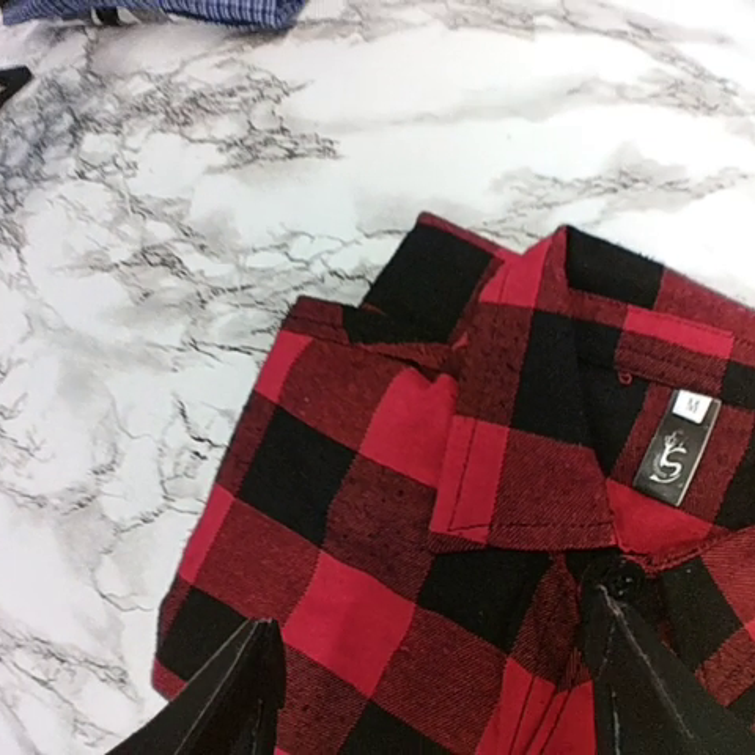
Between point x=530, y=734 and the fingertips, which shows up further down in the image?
Point x=530, y=734
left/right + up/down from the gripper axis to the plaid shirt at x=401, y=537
Left 6 mm, down 32 mm
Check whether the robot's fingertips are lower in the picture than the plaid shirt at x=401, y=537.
Yes
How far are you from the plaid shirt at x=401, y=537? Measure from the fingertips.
Approximately 73 mm
